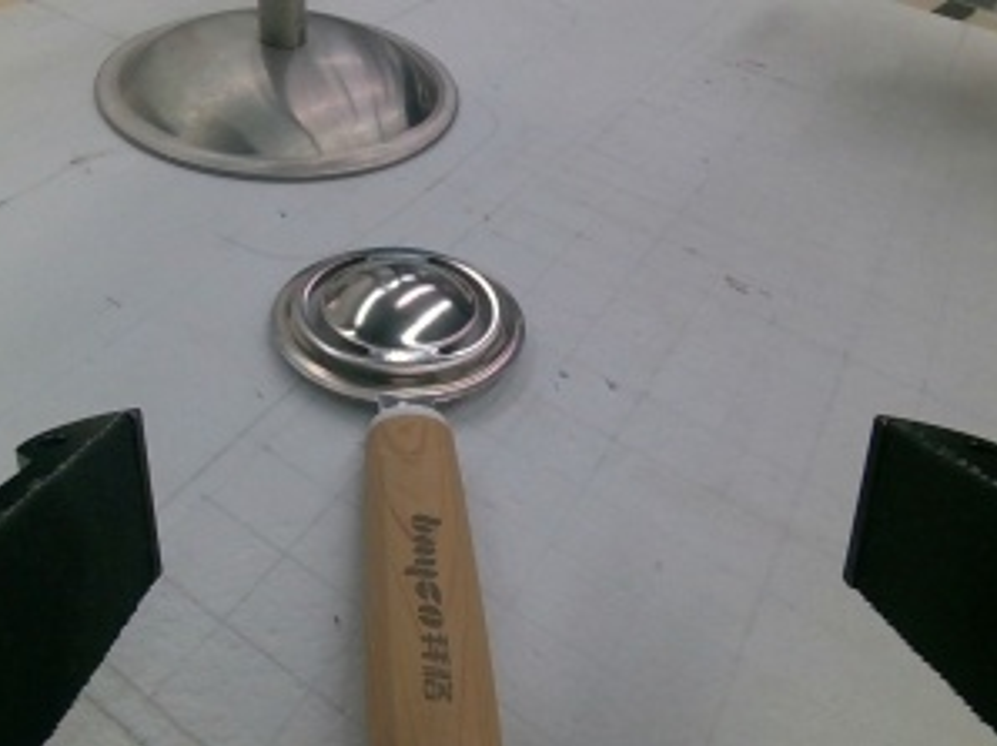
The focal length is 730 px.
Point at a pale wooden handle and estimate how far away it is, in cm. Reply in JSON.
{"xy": [436, 734], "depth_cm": 11.9}
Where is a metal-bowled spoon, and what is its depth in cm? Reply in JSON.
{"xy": [399, 329], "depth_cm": 20.4}
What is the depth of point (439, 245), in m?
0.245
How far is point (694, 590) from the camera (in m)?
0.168
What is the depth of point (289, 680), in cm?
14.4
